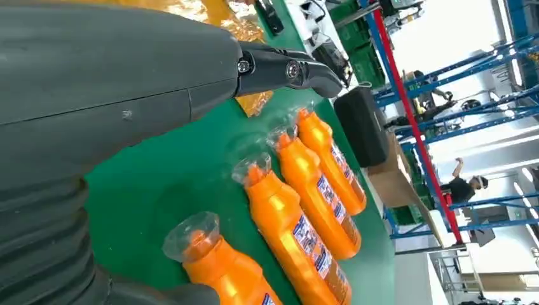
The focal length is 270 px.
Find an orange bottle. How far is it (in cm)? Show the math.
Position in the image: (315, 130)
Endpoints: (299, 109), (364, 208)
Apparent span = sqrt((364 - 299)^2 + (208 - 109)^2) = 118 px
Physical span ≈ 26.1 cm
Distance = focal length * physical span / apparent span = 270 * 26.1 / 118 = 59.7 cm
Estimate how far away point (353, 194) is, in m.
0.587
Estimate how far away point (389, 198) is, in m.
0.967
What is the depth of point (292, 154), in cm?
46.4
